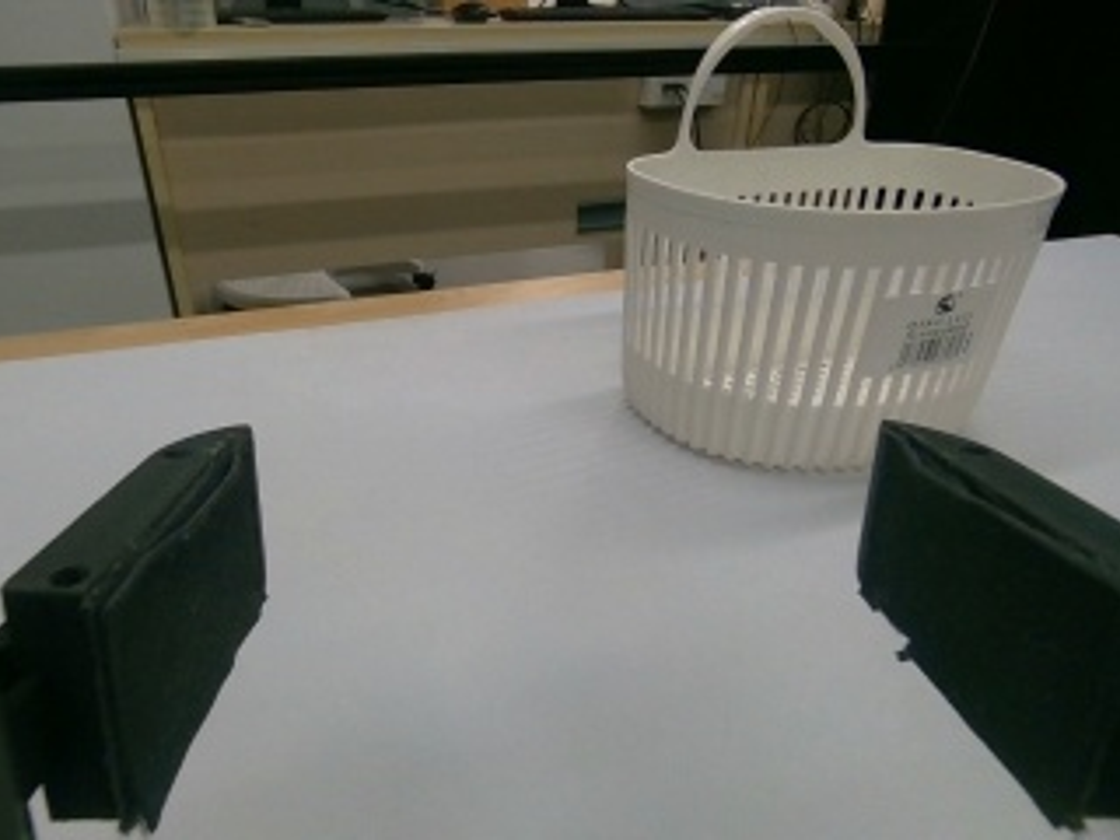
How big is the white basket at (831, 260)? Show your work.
Physical size ≈ 15.6 cm
Opposite edges: (650, 158), (981, 388)
Apparent size = √((981 - 650)² + (388 - 158)²) = 403 px
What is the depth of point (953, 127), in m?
1.290
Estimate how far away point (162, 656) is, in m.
0.071
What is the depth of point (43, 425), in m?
0.328
